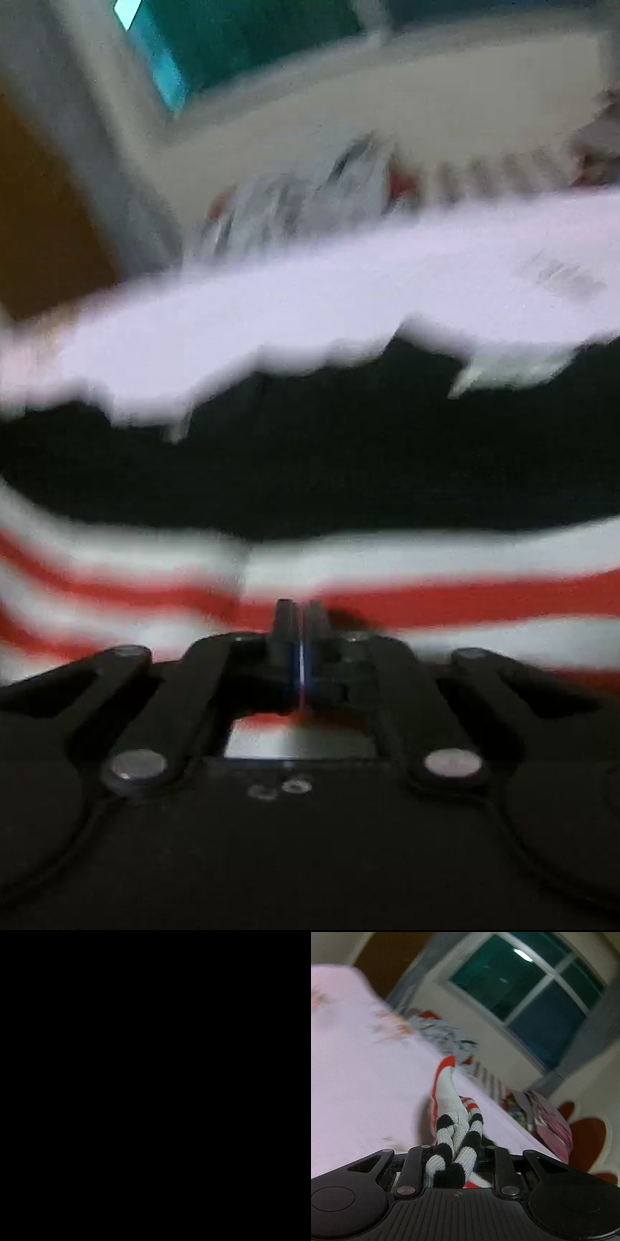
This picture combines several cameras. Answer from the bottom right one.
**the pink bed sheet at pixel x=328, y=1050 or point x=557, y=998 nearer to camera**
the pink bed sheet at pixel x=328, y=1050

**How far back from the lens is point x=575, y=1123?**
approximately 5.0 ft

**How long would a straight line from the pink bed sheet at pixel x=328, y=1050 to point x=504, y=1079 be?**
approximately 6.1 ft

**Pick the farther one: point x=502, y=1077 or point x=470, y=1058.**
point x=502, y=1077

**Tell me the distance from the viewpoint to point x=556, y=984.**
approximately 5.1 ft

**Please compute the straight-line distance between point x=470, y=1058 and point x=509, y=1106.**
approximately 1.7 ft

